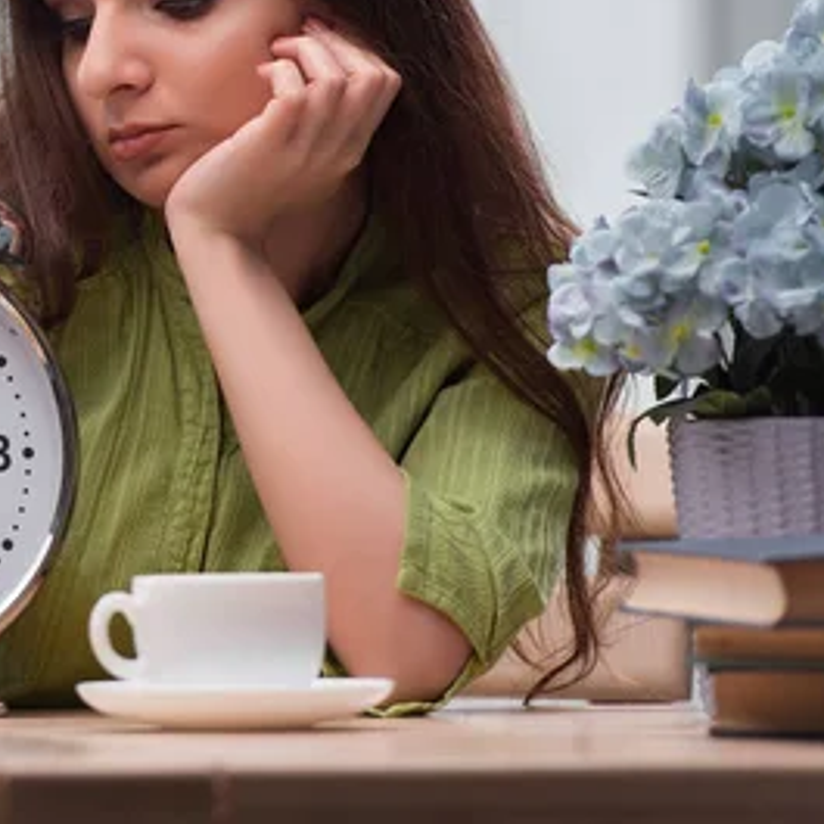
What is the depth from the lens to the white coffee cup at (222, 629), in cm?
242.7
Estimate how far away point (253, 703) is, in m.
2.387
